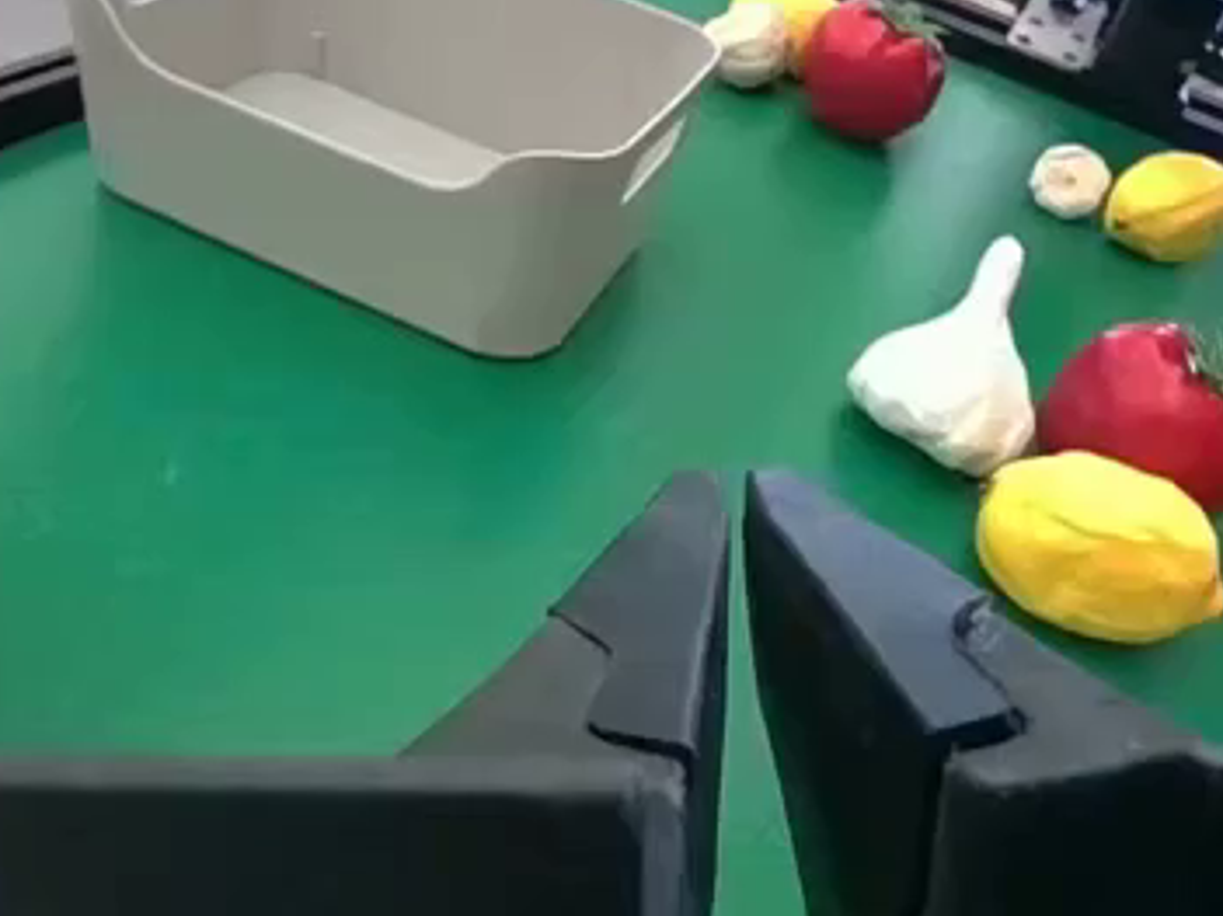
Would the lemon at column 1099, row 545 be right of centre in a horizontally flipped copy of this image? no
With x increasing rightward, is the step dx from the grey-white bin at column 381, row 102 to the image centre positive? yes
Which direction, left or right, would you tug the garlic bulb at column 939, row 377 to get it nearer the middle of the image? left
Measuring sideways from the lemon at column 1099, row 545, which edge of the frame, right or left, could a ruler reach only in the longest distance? left
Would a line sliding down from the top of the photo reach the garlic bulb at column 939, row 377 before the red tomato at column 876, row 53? no
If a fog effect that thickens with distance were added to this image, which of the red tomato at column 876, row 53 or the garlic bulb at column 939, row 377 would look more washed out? the red tomato
